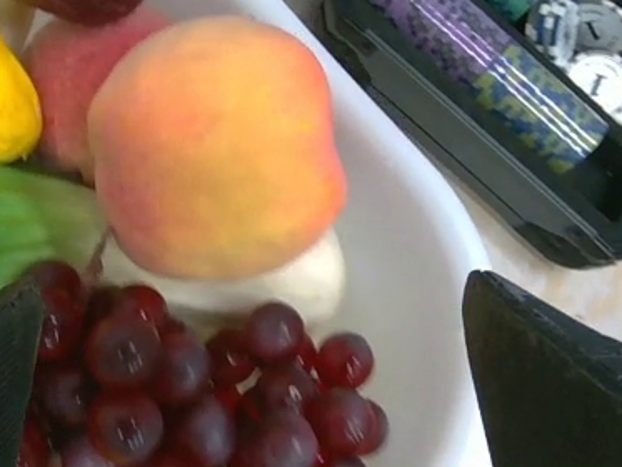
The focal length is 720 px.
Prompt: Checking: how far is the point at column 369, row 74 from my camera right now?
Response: 38.3 centimeters

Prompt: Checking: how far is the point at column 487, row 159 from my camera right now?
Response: 37.9 centimeters

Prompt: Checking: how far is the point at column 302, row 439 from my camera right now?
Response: 21.4 centimeters

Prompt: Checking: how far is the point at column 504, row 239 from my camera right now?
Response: 42.0 centimeters

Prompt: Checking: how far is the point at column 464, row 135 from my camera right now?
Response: 37.6 centimeters

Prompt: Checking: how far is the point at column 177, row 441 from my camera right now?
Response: 21.1 centimeters

